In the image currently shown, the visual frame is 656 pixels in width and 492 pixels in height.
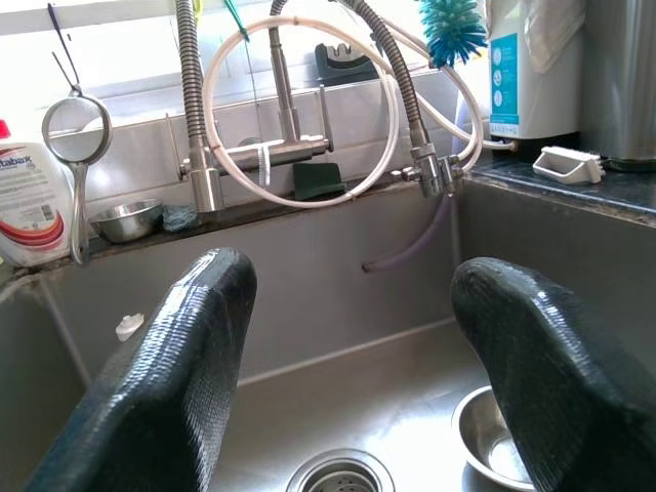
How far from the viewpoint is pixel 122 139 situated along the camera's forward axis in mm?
492

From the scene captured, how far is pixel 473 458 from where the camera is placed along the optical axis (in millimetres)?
351

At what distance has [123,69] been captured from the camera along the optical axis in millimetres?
550

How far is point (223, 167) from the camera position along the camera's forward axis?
46.6cm

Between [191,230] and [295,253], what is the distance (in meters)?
0.130

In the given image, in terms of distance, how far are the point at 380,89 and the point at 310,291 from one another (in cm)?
28.7

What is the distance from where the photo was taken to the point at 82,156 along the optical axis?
46.5cm

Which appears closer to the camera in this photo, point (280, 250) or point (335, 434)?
point (335, 434)

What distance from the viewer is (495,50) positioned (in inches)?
20.12

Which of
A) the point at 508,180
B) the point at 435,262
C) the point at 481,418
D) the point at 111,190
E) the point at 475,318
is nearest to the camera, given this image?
the point at 475,318

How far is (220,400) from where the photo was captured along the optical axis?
0.072 m

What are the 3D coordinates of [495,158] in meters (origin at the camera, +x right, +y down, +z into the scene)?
(0.215, -0.110, 0.537)

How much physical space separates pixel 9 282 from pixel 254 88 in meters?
0.348

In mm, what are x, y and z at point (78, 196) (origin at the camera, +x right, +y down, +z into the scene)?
(-287, -52, 460)

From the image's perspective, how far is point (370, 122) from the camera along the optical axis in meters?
0.557

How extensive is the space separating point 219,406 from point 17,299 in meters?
0.452

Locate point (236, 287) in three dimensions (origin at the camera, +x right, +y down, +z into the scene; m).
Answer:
(-0.020, 0.009, 0.085)

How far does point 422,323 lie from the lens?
23.60 inches

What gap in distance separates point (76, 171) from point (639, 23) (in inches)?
22.85

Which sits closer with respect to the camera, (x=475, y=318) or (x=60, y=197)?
(x=475, y=318)

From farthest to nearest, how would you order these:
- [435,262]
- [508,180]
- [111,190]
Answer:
1. [435,262]
2. [111,190]
3. [508,180]

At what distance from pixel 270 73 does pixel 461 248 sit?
34.1 cm

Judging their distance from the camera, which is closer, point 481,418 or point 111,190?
point 481,418
